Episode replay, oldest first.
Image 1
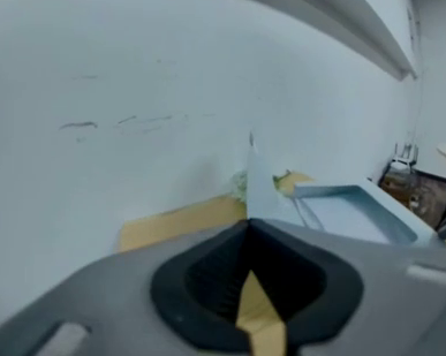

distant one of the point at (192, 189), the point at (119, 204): point at (192, 189)
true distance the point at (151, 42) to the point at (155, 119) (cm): 17.8
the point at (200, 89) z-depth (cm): 39.0
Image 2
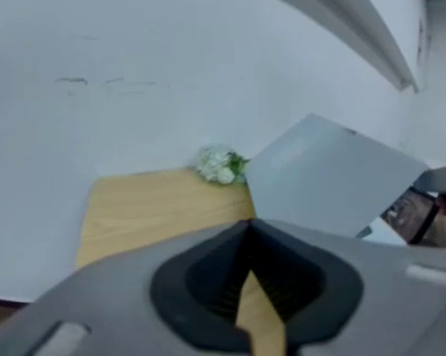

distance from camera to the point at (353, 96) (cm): 79.2
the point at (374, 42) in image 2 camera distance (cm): 65.5
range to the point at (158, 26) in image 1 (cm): 28.8
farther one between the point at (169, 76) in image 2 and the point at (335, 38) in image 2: point at (335, 38) in image 2
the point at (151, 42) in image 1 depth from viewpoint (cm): 29.9
